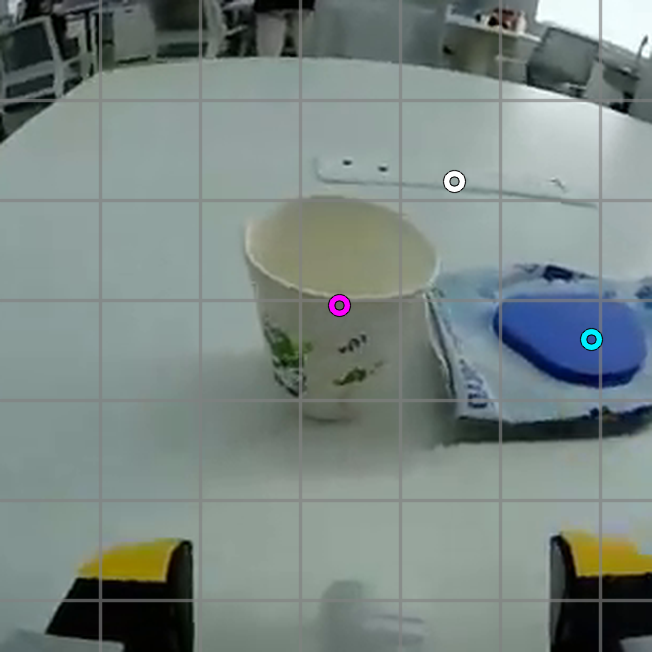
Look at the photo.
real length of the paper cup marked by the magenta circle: 0.099 m
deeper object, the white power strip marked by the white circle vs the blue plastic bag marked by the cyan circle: the white power strip
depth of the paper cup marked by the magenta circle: 0.145 m
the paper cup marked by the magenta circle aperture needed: 0.062 m
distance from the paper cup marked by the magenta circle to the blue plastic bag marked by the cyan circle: 0.172 m
